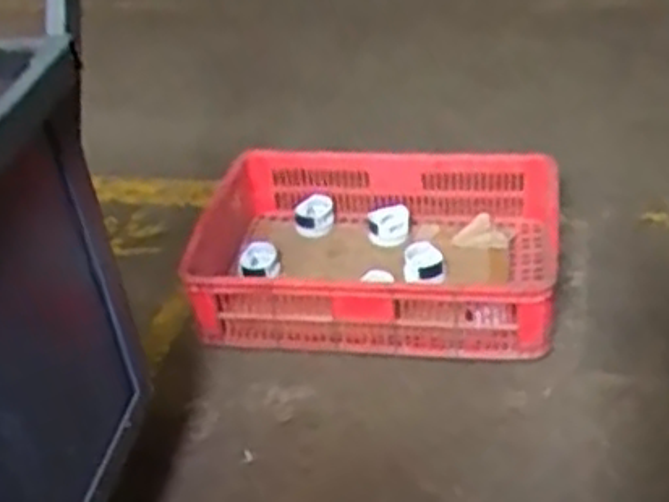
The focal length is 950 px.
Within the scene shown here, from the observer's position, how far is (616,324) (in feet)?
5.09

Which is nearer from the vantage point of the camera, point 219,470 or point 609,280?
point 219,470

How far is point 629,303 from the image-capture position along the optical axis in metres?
1.57

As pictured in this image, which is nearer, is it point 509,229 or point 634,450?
point 634,450

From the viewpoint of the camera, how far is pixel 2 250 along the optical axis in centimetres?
87.4

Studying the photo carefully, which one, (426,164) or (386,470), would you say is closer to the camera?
(386,470)

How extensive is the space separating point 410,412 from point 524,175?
564 mm

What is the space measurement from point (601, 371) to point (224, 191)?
75.7 centimetres

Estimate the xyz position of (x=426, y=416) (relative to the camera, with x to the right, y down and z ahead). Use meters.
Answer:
(0.139, 0.251, 1.430)

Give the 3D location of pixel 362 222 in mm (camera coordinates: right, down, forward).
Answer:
(53, -55, 1830)

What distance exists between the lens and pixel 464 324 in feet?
4.88

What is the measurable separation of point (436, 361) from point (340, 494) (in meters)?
0.28

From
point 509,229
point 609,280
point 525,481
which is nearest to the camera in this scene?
point 525,481

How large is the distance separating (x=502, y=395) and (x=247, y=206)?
0.68m

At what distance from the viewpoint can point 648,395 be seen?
4.781 ft

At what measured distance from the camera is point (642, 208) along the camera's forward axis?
1.69m

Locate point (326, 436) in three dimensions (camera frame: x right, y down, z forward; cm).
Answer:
(-1.2, 28.7, 147.0)

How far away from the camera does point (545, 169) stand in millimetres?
1754

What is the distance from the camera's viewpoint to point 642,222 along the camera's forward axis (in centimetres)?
166.0

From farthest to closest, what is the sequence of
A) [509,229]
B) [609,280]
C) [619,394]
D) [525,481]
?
[509,229] > [609,280] > [619,394] > [525,481]

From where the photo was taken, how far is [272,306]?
5.123 feet

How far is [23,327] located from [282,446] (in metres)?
0.58

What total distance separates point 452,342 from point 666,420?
1.133 ft
